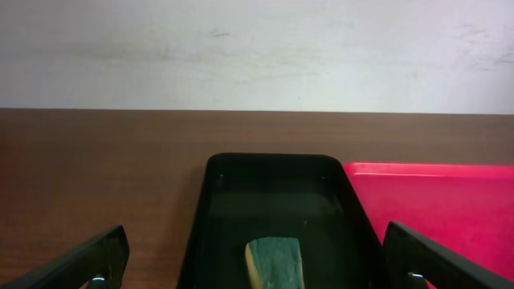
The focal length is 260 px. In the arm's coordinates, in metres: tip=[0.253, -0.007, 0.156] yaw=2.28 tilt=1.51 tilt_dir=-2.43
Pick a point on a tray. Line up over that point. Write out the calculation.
Tray: pixel (274, 195)
Where the gripper would land: below the picture
Gap right in the picture ≈ 0.028 m
Gap up in the picture ≈ 0.214 m
Picture right, in the arm's axes = (cos(yaw), sin(yaw)) = (cos(2.28), sin(2.28)) = (-0.651, 0.759)
Picture up, in the arm's axes = (-sin(yaw), cos(yaw)) = (-0.759, -0.651)
Move = gap right × picture right + gap up × picture up = 0.028 × (-0.651, 0.759) + 0.214 × (-0.759, -0.651) = (-0.181, -0.118) m
Goal = tip + move = (0.253, -0.007) + (-0.181, -0.118) = (0.072, -0.125) m
Length of the move = √((-0.181)² + (-0.118)²) = 0.216 m
Lined up before the move (within 0.02 m)? 0.216 ≥ 0.02, so no
